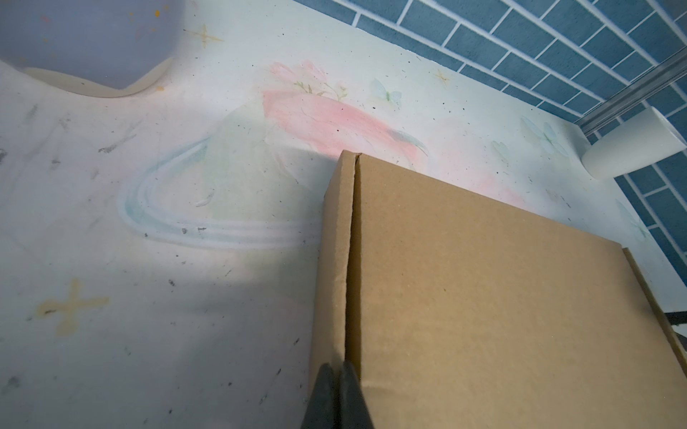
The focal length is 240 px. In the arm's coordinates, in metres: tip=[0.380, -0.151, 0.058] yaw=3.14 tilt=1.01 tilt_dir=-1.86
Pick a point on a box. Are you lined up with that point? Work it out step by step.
Box: at (487, 315)
Where the gripper would land if it went straight down: (299, 365)
Gap right in the picture: about 0.078 m
Gap up in the picture: about 0.020 m
Picture right, in the arm's axes = (cos(yaw), sin(yaw)) = (cos(3.14), sin(3.14)) = (-1.000, 0.002)
Picture up, in the arm's axes = (-sin(yaw), cos(yaw)) = (-0.002, -1.000)
Move = gap right * picture right + gap up * picture up = 0.078 * (-1.000, 0.002) + 0.020 * (-0.002, -1.000) = (-0.078, -0.020) m
Goal = tip + move = (0.380, -0.151) + (-0.078, -0.020) = (0.302, -0.171) m
Distance to move = sqrt((-0.078)^2 + (-0.020)^2) = 0.081 m
Lined up (within 0.02 m)? 0.081 >= 0.02, so no
